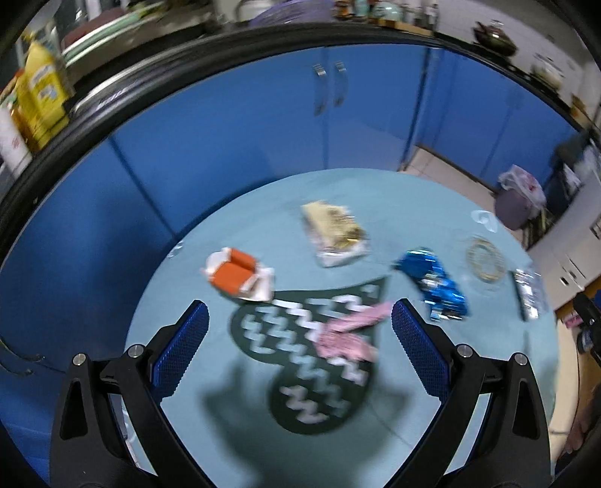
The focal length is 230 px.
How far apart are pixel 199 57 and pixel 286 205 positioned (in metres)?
0.224

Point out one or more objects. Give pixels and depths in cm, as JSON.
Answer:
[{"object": "beige snack wrapper", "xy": [334, 233], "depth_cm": 23.1}, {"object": "crumpled pink wrapper", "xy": [348, 338], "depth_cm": 18.2}, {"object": "blue foil wrapper", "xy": [434, 282], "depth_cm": 19.2}, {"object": "orange-and-white carton scrap", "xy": [239, 276], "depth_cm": 20.3}]

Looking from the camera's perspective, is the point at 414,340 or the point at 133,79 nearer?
the point at 414,340

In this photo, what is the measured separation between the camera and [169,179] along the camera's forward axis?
0.856 ft

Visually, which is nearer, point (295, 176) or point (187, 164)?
point (187, 164)

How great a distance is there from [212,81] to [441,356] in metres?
0.327

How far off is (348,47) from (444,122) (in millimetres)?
1120

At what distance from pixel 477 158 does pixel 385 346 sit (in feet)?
4.816

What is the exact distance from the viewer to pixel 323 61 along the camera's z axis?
1.071ft

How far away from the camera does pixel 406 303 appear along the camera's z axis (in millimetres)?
99

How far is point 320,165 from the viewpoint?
53.0 centimetres

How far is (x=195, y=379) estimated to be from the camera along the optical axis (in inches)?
6.84

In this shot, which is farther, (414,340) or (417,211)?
(417,211)

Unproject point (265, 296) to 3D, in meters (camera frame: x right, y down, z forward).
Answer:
(-0.033, 0.053, 0.215)

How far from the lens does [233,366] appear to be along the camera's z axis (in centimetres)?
18.2

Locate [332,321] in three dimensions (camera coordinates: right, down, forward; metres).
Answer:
(0.027, 0.067, 0.184)

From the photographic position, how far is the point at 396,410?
0.148 meters

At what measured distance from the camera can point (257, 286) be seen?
0.709 ft
